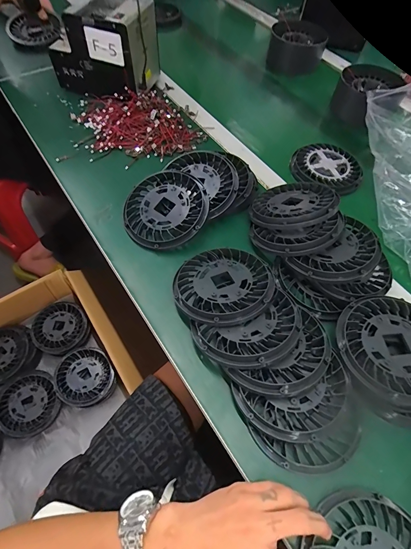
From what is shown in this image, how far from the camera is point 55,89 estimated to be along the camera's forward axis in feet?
2.37

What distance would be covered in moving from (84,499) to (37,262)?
1.04 meters

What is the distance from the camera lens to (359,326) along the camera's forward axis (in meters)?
0.38

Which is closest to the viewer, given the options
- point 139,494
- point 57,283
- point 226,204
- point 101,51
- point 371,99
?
point 139,494

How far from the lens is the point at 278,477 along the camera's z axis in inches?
13.07

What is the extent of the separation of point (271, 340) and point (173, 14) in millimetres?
1154

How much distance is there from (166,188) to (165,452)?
40.3 centimetres

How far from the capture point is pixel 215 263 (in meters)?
0.44

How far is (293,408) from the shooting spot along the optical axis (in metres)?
0.33

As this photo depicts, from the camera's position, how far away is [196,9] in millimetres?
1290

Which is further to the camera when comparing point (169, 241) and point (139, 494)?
point (169, 241)

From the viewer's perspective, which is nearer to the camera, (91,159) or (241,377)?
(241,377)

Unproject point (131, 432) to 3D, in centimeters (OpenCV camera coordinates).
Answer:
(-10.9, 23.2, 45.6)

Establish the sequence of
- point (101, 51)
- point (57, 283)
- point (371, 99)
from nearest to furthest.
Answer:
1. point (371, 99)
2. point (101, 51)
3. point (57, 283)

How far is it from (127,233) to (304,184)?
0.30m

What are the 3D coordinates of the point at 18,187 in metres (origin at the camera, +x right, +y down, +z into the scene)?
(-0.703, -0.326, 1.160)

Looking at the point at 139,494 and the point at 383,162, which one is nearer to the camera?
the point at 139,494

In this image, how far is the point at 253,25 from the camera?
1.29 m

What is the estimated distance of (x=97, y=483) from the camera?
410 mm

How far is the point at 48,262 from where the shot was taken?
1.25m

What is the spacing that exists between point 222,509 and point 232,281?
24.6 centimetres

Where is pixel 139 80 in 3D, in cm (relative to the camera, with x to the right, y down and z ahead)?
(-13.9, -40.8, 65.4)

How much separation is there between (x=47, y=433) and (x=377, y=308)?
781mm
